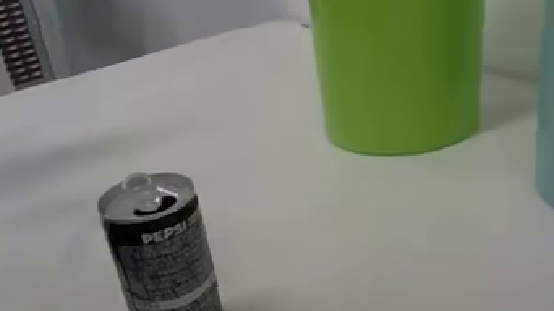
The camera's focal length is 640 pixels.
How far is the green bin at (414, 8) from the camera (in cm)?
53.6
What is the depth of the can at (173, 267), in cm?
33.8
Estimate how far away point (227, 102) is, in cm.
76.2
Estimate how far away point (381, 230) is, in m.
0.465
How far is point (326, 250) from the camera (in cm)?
45.3
